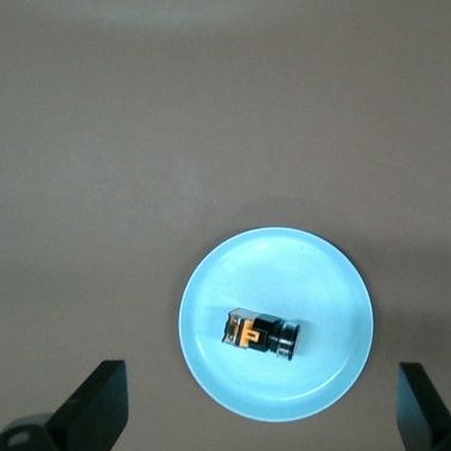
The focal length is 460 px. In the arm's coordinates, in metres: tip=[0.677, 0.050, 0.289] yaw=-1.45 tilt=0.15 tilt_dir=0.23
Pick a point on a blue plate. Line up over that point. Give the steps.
Blue plate: pixel (283, 273)
Spot straight below the gripper: (286, 294)
Error right in the picture ~ -0.004 m
Error up in the picture ~ 0.021 m
Picture right, in the arm's axes = (cos(yaw), sin(yaw)) = (cos(-1.45), sin(-1.45)) = (0.121, -0.993)
Picture up, in the arm's axes = (-sin(yaw), cos(yaw)) = (0.993, 0.121)
Move = error right * picture right + error up * picture up = -0.004 * (0.121, -0.993) + 0.021 * (0.993, 0.121) = (0.020, 0.007) m
New position = tip + move = (0.677, 0.050) + (0.020, 0.007) = (0.697, 0.057) m
Distance to move = sqrt(0.020**2 + 0.007**2) = 0.021 m
Already lined up (within 0.02 m)? 0.021 >= 0.02, so no
